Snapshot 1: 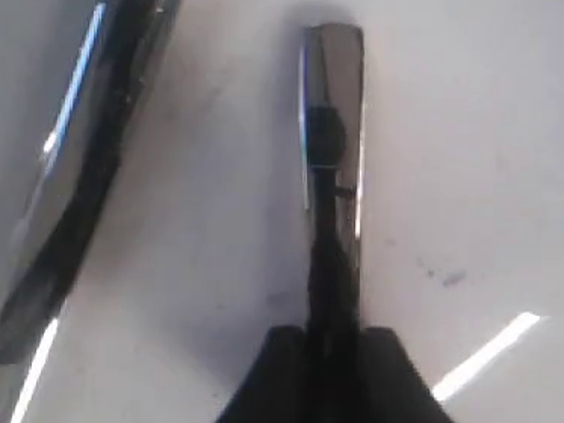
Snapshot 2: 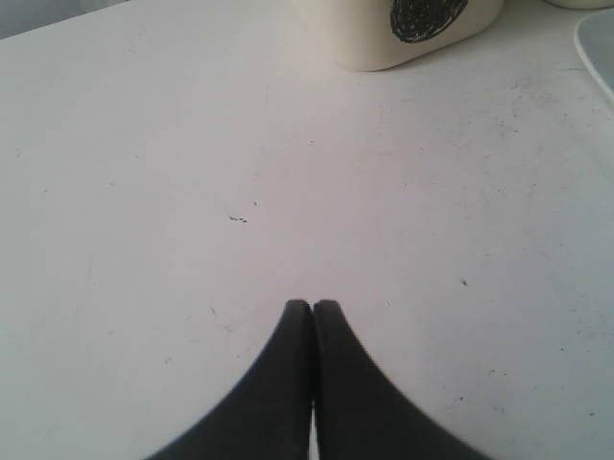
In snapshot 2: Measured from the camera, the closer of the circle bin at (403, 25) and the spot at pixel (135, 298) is the spot at pixel (135, 298).
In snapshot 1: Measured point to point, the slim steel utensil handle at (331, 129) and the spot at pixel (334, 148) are 3 millimetres apart.
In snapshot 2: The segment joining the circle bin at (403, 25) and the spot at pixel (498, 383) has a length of 257 millimetres.
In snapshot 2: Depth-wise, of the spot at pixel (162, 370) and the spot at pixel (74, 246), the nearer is the spot at pixel (162, 370).
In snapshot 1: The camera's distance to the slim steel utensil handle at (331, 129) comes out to 104 millimetres.
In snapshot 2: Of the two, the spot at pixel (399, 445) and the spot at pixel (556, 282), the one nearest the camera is the spot at pixel (399, 445).
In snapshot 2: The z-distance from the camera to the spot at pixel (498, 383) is 209 millimetres.
